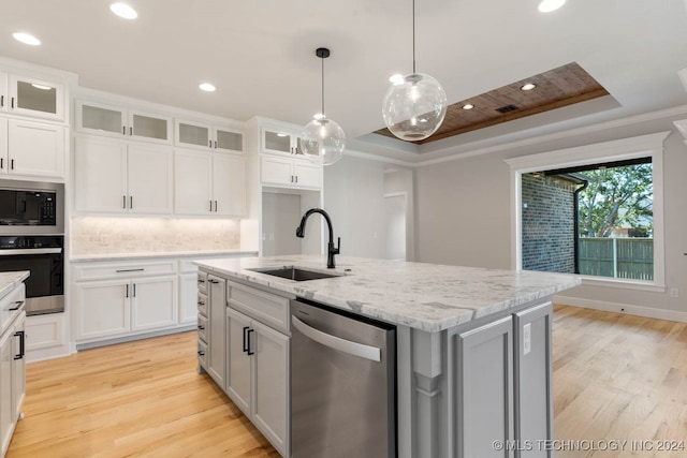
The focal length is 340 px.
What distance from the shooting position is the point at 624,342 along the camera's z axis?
11.3 ft

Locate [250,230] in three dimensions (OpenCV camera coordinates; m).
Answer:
(-1.25, 0.01, 4.58)

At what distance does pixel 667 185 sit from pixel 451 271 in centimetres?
418

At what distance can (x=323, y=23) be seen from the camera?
247 cm

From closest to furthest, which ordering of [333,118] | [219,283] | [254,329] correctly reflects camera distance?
[254,329]
[219,283]
[333,118]

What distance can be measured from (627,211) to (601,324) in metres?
1.85

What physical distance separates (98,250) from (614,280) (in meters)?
6.65

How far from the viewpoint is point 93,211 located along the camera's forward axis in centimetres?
359

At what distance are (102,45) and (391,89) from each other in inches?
95.1

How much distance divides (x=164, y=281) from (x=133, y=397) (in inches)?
60.4

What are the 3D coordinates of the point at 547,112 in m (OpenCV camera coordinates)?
(2.81, -1.61, 4.68)

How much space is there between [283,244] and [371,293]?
13.9 feet

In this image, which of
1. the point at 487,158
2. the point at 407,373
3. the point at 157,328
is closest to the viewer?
the point at 407,373

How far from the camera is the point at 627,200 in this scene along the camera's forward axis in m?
4.83

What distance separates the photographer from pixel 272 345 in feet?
5.65

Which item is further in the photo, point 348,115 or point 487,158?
point 487,158

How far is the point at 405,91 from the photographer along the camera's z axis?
1926 mm

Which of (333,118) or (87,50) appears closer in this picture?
(87,50)

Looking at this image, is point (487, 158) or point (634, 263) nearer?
point (634, 263)

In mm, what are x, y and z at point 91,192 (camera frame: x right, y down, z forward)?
(-2637, -382, 3570)

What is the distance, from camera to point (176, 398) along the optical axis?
239cm

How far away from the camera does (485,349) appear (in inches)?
46.4

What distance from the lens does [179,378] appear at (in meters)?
2.72
